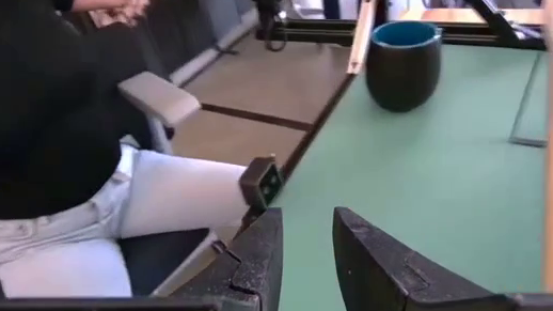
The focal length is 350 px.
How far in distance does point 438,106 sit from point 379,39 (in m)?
0.132

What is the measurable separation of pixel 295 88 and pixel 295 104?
0.176 metres

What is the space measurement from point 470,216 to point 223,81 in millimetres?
2116

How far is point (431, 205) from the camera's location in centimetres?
37.6

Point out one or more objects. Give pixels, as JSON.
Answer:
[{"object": "person", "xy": [72, 137]}]

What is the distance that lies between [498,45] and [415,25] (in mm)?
227

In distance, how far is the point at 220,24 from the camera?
261.9 cm

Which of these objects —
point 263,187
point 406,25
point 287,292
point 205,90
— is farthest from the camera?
point 205,90

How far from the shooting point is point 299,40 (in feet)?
2.499

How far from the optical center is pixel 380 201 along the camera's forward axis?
1.294ft

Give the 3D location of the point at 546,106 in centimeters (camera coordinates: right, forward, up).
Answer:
(36.9, 46.5, 6.7)

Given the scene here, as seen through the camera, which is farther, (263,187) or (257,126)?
(257,126)

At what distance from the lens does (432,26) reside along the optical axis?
0.466 meters

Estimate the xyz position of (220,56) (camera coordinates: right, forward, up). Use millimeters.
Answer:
(-420, 2650, 746)

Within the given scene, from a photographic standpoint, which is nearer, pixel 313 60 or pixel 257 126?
pixel 257 126

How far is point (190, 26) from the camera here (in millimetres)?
2397

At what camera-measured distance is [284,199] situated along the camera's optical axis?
1.391ft

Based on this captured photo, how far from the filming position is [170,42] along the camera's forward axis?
2.295 metres
